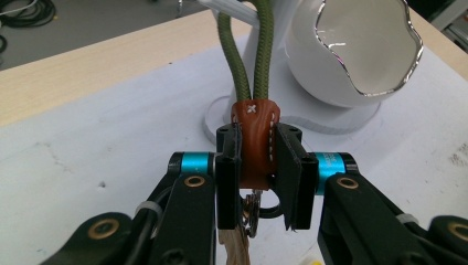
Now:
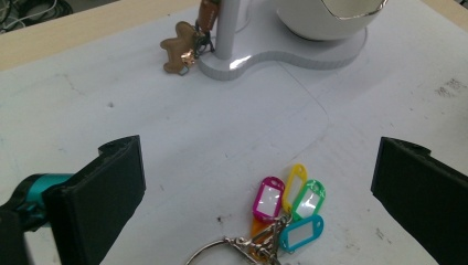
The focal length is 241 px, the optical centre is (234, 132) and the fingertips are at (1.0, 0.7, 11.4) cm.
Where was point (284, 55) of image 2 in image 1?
[298, 120]
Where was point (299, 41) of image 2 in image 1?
[314, 102]
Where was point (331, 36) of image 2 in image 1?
[349, 105]
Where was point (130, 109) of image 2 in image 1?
[125, 191]
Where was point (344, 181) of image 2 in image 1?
out of view
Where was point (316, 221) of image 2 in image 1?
out of view
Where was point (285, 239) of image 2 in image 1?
out of view
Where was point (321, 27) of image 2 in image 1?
[342, 98]
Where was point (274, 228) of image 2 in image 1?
out of view
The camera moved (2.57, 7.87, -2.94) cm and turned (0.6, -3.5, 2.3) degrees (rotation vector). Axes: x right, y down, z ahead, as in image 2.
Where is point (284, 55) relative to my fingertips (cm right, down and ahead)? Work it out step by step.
Same point in image 1: (298, 120)
Lens distortion: small
Corrected for the turn = (298, 120) rotated by (-0.6, 3.5, -2.3) degrees = (314, 119)
Disparity in y = 119 − 55 = 64 px
Pixels from centre = 119 − 132 = -13 px
Depth = (focal length × move down − pixels from centre × move ahead) ÷ disparity = (241 × 7.87 − (-13) × (-2.94)) ÷ 64 = (1896.67 − 38.22) ÷ 64 = 1858.45 ÷ 64 = 29.0 cm
Right of the camera = (x − centre x) × depth ÷ focal length = (284 − 234) × 29.0 ÷ 241 = 6.0 cm
Down from the camera = (y − centre y) × depth ÷ focal length = (55 − 132) × 29.0 ÷ 241 = -9.3 cm
From the fingertips = (right, down, depth) − fingertips = (6.0, -9.3, 29.0) − (1.0, 0.7, 11.4) = (5.0, -10.0, 17.6) cm
Between the fingers? no
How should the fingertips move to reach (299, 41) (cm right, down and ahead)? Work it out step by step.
Same point in image 1: (314, 102)
Lens distortion: small
Corrected for the turn = (314, 102) rotated by (-0.6, 3.5, -2.3) degrees = (329, 100)
Disparity in y = 100 − 41 = 59 px
Pixels from centre = 100 − 132 = -32 px
Depth = (focal length × move down − pixels from centre × move ahead) ÷ disparity = (241 × 7.87 − (-32) × (-2.94)) ÷ 59 = (1896.67 − 94.08) ÷ 59 = 1802.59 ÷ 59 = 30.6 cm
Right of the camera ≈ 8.4 cm
Down from the camera ≈ -11.7 cm
From the fingertips = (right, down, depth) − fingertips = (8.4, -11.7, 30.6) − (1.0, 0.7, 11.4) = (7.4, -12.4, 19.2) cm
Between the fingers? no
